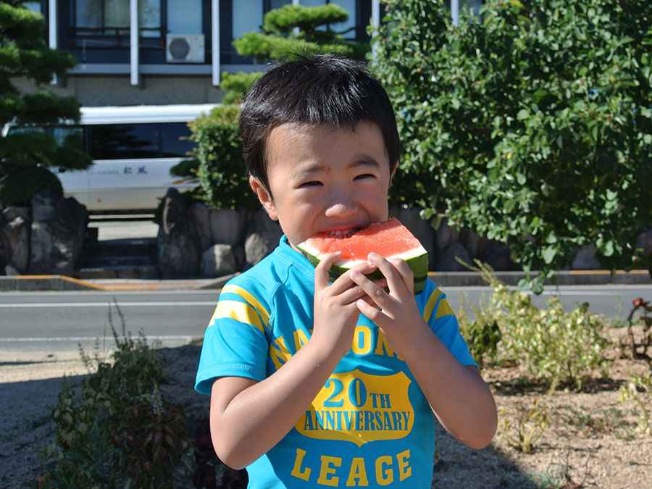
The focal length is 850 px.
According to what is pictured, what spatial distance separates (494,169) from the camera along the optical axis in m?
5.73

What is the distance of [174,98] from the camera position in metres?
29.4

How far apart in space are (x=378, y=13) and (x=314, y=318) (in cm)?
2867

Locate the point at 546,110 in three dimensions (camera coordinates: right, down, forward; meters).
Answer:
(1.45, -0.88, 5.61)

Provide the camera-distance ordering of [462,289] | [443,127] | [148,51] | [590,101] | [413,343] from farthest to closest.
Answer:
[148,51] > [462,289] > [443,127] > [590,101] > [413,343]

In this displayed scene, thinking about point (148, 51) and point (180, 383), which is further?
point (148, 51)

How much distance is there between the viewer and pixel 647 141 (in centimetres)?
520

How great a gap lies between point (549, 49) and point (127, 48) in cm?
2524

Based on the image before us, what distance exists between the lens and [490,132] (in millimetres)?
6449

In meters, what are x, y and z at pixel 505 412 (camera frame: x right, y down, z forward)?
(1.04, 0.97, 4.93)

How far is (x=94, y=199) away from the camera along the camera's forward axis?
2041cm

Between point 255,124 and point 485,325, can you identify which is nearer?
point 255,124

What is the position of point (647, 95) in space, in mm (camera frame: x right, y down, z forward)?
(2093, -972, 5566)

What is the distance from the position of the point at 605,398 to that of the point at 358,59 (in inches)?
158

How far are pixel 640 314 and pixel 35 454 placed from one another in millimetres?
7467

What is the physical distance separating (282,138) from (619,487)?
295 cm

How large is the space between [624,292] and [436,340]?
41.6 ft

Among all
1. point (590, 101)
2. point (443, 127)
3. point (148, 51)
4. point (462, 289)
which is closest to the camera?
point (590, 101)

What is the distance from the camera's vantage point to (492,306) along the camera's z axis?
6.63 metres

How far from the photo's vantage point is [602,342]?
19.3 ft

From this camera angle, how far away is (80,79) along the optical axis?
29.0 metres

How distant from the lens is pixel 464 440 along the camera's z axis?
5.70ft

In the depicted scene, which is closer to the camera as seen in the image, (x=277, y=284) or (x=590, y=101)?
(x=277, y=284)
